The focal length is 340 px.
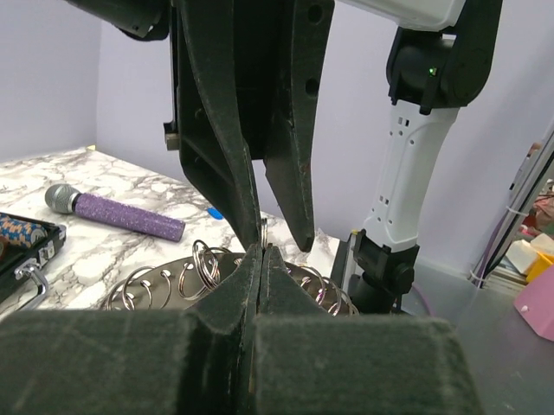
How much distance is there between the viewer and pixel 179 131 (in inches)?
7.19

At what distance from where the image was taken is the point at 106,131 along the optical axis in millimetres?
925

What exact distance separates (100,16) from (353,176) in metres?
0.653

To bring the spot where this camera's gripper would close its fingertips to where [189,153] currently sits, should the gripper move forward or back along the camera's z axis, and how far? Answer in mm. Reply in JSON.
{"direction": "forward", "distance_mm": 43}

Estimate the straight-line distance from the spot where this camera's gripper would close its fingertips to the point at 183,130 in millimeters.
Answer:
82

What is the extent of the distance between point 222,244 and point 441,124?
41.9cm

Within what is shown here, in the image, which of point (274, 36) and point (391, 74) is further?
point (391, 74)

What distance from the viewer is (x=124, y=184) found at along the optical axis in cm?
75.5

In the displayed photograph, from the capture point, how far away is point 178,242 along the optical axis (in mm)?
605

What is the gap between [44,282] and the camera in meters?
0.414

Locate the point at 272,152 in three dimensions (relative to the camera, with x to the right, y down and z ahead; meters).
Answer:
(-0.004, -0.035, 0.201)

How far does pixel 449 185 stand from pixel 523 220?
158mm

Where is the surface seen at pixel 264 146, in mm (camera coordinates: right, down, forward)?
(-9, -40, 210)

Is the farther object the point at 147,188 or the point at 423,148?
the point at 147,188

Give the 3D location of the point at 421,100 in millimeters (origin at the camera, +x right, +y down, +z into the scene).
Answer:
(153, -120, 364)

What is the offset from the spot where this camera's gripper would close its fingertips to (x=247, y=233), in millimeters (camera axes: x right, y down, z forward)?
(-9, -8, 9)

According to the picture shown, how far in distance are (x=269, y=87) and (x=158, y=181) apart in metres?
0.694

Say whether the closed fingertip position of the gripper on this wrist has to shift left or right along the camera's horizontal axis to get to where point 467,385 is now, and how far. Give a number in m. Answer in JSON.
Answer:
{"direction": "right", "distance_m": 0.023}

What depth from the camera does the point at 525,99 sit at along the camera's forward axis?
0.644 m

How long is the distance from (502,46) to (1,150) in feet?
3.336

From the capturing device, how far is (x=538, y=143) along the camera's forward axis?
25.82 inches

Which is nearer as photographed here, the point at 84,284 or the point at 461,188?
the point at 84,284

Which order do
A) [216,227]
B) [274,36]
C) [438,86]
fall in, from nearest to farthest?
[274,36], [438,86], [216,227]

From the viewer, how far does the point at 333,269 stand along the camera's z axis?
662 mm

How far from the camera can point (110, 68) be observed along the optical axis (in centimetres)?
85.8

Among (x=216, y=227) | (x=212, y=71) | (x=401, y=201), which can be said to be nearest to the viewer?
(x=212, y=71)

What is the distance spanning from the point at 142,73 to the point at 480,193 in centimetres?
84.0
